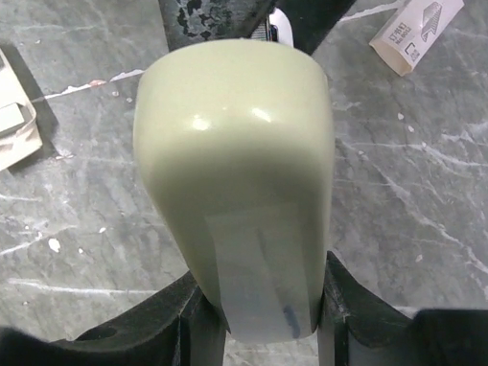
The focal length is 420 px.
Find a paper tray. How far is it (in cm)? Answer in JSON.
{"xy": [12, 142], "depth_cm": 23.5}
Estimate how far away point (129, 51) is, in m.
0.248
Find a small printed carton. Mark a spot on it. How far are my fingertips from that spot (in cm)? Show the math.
Where the fingertips would meet: at (276, 259), depth ≈ 14.9 cm
Small printed carton: at (420, 12), depth ≈ 24.8 cm
Ahead = object depth - fingertip depth = 24.8 - 14.9 = 9.9 cm
Right of the fingertips ≈ 8.3 cm
Down from the fingertips ≈ -13.5 cm
Straight-line distance = √(ahead² + right² + down²) = √(9.9² + 8.3² + (-13.5)²) = 18.7 cm
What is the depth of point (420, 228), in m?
0.273
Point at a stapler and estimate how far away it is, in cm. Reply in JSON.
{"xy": [233, 161], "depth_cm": 5.2}
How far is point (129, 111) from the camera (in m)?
0.249
